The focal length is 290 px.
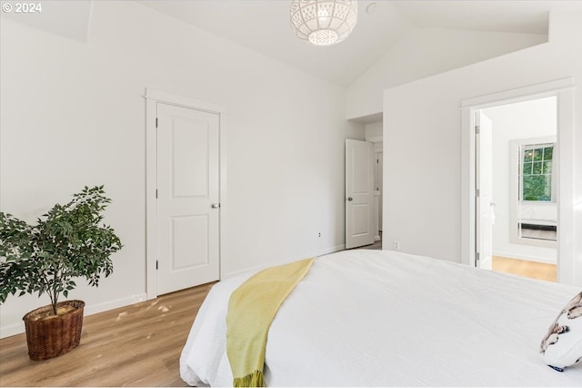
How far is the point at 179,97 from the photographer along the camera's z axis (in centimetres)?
314

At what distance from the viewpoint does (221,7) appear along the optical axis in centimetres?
312

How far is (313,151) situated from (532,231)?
3494 millimetres

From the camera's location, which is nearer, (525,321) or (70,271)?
(525,321)

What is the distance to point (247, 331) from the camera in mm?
1145

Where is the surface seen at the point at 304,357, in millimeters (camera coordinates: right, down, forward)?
(42, 518, 919)

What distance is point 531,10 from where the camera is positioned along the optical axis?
298cm

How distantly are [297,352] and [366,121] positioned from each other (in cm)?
505

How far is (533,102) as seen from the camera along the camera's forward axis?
4.16 metres

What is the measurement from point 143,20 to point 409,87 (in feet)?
10.2

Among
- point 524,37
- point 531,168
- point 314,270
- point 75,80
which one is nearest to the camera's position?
point 314,270

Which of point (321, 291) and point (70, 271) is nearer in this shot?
point (321, 291)

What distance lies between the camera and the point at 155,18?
296 cm

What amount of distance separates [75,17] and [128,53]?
1.64ft

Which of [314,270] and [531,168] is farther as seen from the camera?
[531,168]

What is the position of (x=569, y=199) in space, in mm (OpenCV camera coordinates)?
(2507, 53, 2604)

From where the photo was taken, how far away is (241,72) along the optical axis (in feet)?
12.2

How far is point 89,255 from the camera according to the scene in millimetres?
2033

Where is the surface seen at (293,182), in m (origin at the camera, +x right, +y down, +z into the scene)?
(0.03, -0.17, 4.40)

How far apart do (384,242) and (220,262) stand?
217 cm

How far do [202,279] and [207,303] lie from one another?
2.04 metres

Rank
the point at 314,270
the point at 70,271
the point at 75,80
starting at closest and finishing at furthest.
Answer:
the point at 314,270
the point at 70,271
the point at 75,80

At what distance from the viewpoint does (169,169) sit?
310cm
